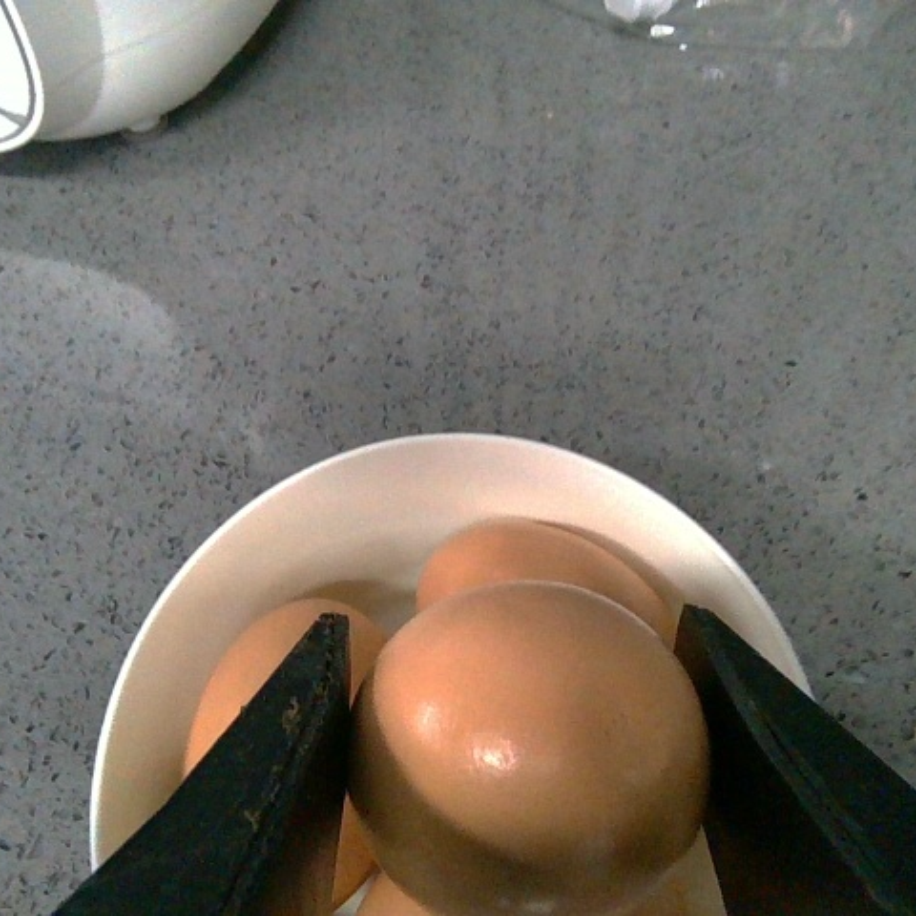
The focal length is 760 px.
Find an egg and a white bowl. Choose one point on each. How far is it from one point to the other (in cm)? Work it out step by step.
Egg: pixel (529, 749), depth: about 7.7 cm
White bowl: pixel (346, 529), depth: about 15.4 cm
Offset in the image plane: about 3.2 cm
Depth offset = 15.4 - 7.7 = 7.7 cm
Distance = sqrt(offset in the image plane^2 + depth offset^2) = sqrt(3.2^2 + 7.7^2) = 8.3 cm
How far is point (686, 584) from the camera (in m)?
0.137
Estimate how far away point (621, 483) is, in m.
0.141
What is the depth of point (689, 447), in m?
0.199
